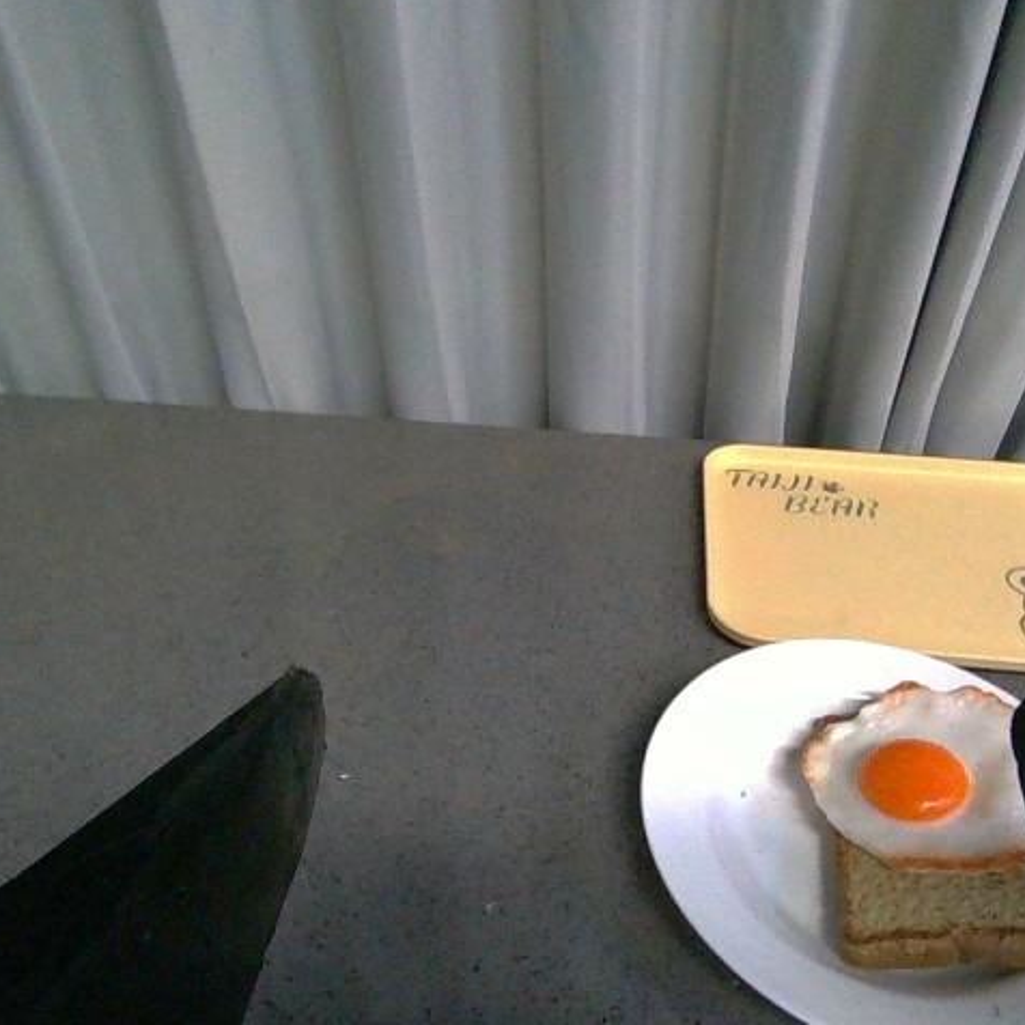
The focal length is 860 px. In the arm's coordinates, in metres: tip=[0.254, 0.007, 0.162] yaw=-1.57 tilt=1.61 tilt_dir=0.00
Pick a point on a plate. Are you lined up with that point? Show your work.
Plate: at (726, 797)
Spot straight below the gripper: below the picture
Gap right in the picture ≈ 0.062 m
Gap up in the picture ≈ 0.199 m
Picture right, in the arm's axes = (cos(yaw), sin(yaw)) = (cos(-1.57), sin(-1.57)) = (0.001, -1.000)
Picture up, in the arm's axes = (-sin(yaw), cos(yaw)) = (1.000, 0.001)
Move = gap right × picture right + gap up × picture up = 0.062 × (0.001, -1.000) + 0.199 × (1.000, 0.001) = (0.199, -0.062) m
Target = tip + move = (0.254, 0.007) + (0.199, -0.062) = (0.453, -0.055) m
Distance to move = √(0.199² + (-0.062)²) = 0.208 m
Lined up (within 0.02 m)? 0.208 ≥ 0.02, so no
